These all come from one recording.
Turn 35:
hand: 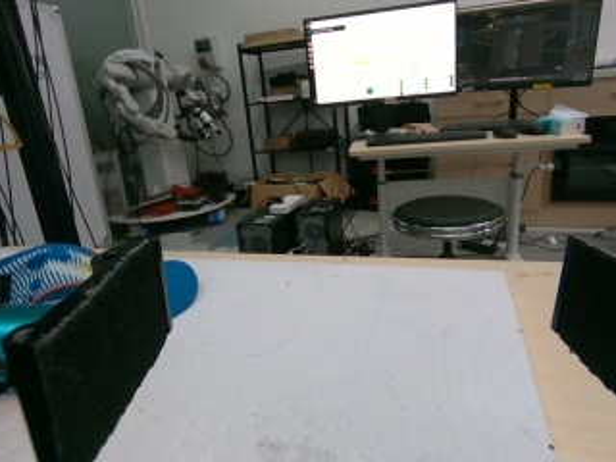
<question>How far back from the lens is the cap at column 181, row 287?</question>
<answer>~0.45 m</answer>
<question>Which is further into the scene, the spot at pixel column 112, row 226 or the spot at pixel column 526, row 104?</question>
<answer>the spot at pixel column 112, row 226</answer>
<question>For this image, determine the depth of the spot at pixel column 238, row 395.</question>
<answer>~0.31 m</answer>
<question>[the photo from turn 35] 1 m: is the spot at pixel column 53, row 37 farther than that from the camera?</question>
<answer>yep</answer>
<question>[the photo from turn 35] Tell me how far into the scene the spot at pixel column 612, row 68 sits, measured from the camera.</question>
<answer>~2.04 m</answer>
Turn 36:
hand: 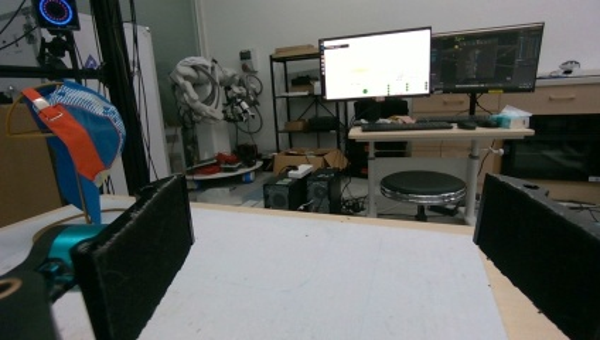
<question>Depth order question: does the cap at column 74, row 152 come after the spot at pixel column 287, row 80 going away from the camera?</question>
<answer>nope</answer>
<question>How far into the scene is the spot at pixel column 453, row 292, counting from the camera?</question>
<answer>~0.33 m</answer>
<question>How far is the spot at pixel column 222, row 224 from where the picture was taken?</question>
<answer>~0.54 m</answer>
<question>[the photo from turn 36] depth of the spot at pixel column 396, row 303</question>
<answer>~0.32 m</answer>
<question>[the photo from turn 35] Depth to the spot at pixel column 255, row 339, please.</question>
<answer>~0.38 m</answer>
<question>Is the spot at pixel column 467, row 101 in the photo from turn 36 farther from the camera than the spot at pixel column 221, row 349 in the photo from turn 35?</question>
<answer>yep</answer>
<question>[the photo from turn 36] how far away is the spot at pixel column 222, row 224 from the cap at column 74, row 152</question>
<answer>~0.25 m</answer>
